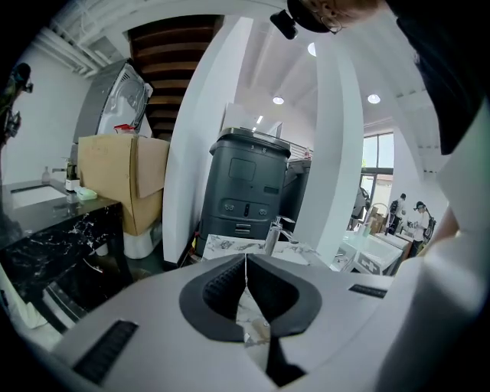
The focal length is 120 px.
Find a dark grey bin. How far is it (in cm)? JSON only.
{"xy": [247, 189], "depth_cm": 72.5}
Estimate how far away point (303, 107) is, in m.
4.33
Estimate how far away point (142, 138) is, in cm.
33.4
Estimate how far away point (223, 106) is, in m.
1.33
